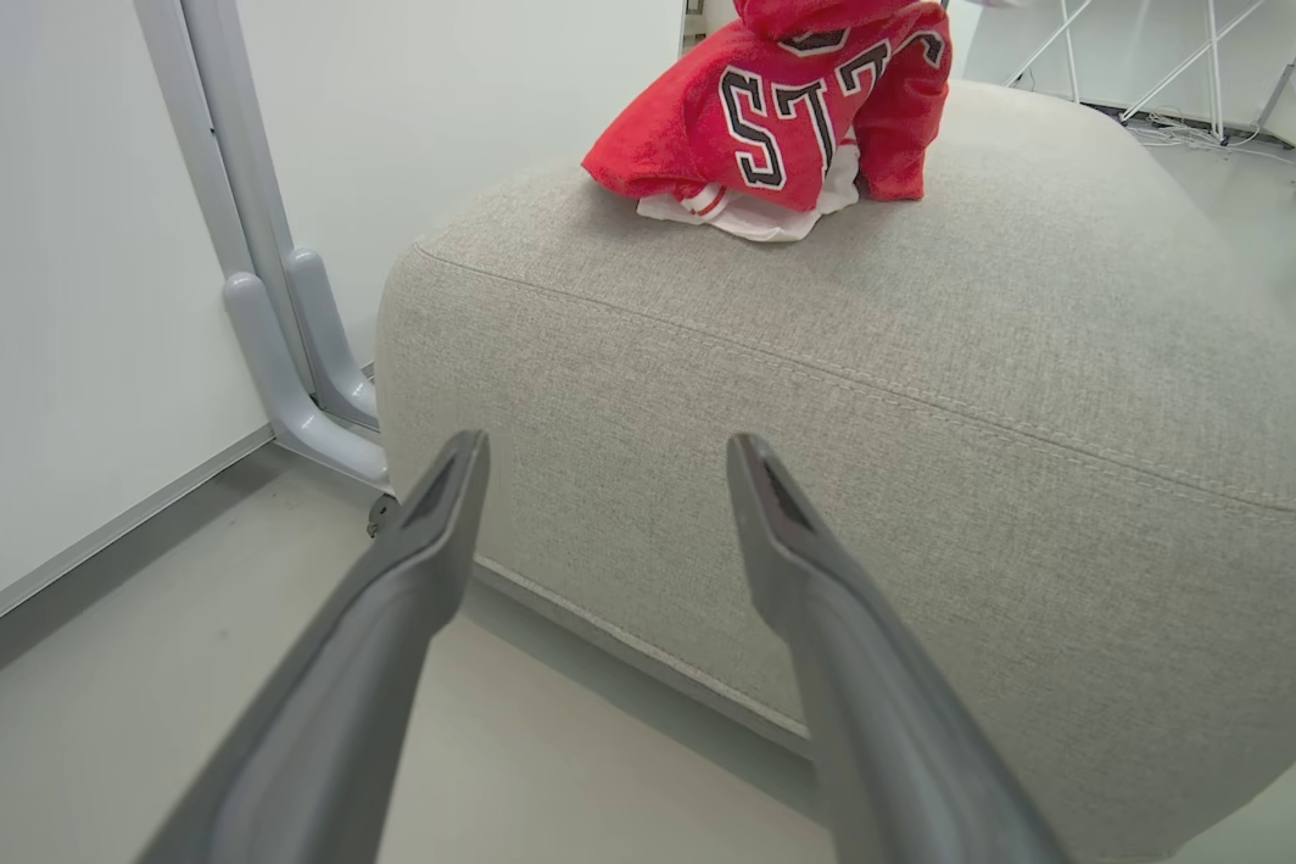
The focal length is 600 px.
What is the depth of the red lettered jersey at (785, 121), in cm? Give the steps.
Real span ≈ 17.9 cm
Opposite edges: (614, 121), (940, 121)
Apparent span = 940 − 614 = 326 px
Depth = focal length × real span / apparent span = 600 × 17.9 / 326 = 32.9 cm
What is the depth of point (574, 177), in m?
0.405
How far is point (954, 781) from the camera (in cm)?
5.4
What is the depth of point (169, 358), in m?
0.512
